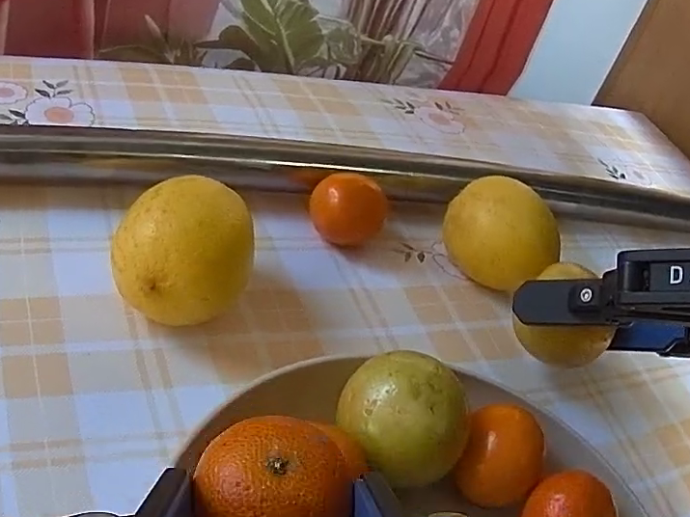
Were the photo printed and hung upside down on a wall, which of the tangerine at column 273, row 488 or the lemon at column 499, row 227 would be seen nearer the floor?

The lemon.

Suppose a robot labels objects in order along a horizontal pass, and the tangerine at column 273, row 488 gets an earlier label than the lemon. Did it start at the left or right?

Left.

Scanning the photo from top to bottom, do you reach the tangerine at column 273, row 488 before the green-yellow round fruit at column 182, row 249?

No.

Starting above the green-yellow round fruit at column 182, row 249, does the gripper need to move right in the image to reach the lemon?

Yes.

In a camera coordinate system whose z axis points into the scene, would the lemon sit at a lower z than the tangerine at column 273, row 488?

No.

